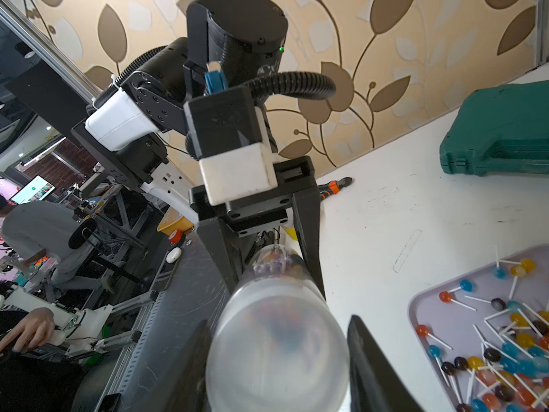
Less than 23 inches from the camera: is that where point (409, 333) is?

yes

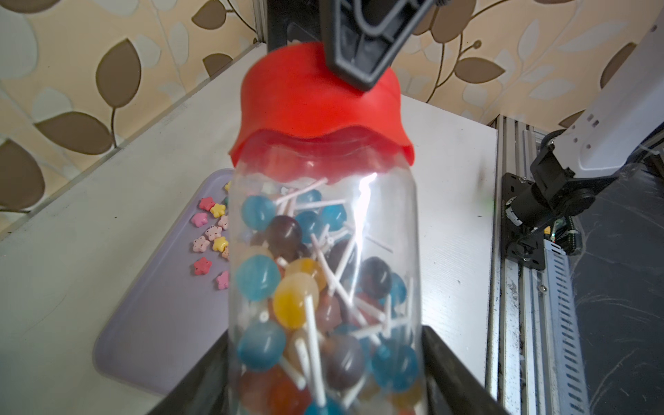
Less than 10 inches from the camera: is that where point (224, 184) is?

no

